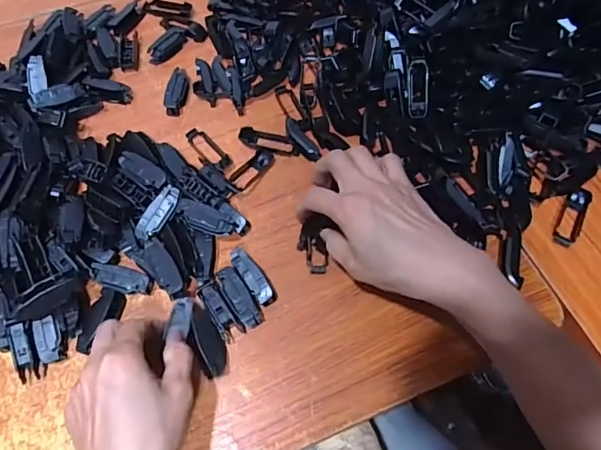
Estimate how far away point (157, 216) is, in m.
0.37
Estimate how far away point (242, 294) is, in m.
0.35
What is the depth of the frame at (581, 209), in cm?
39.2
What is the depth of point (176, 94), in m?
0.45
